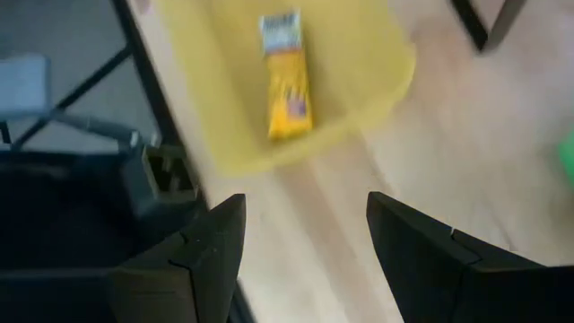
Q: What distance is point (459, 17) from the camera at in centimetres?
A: 19.5 cm
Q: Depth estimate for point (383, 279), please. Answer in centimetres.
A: 20.0 cm
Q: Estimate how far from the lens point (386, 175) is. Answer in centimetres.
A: 20.4 cm
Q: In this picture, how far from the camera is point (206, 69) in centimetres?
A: 22.0 cm
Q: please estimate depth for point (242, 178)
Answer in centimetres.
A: 24.4 cm
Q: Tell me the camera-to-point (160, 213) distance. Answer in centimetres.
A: 22.1 cm
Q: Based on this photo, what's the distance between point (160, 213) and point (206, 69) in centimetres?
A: 11.4 cm
